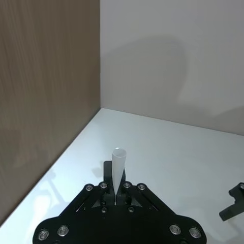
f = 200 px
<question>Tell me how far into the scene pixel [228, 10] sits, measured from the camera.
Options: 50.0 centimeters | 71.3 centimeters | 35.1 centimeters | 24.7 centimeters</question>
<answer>50.0 centimeters</answer>
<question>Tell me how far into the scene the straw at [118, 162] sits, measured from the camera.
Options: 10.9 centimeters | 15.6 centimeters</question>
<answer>15.6 centimeters</answer>
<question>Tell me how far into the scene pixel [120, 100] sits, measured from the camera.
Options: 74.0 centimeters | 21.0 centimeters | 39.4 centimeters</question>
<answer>74.0 centimeters</answer>
